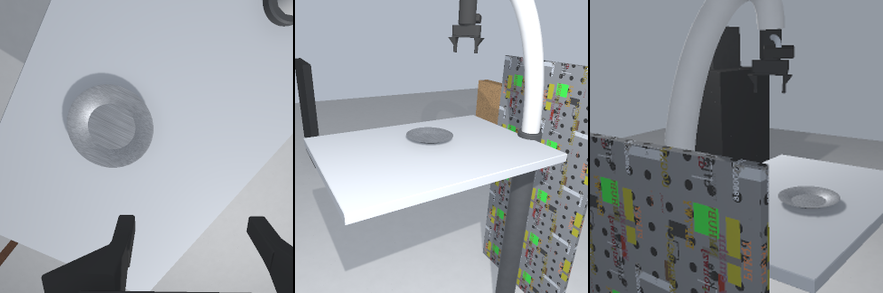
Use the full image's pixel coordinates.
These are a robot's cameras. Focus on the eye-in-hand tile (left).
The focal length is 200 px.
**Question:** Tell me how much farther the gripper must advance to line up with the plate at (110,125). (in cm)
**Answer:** 29.5 centimeters ahead.

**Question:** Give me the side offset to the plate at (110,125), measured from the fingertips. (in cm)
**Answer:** About 11.3 centimeters to the left.

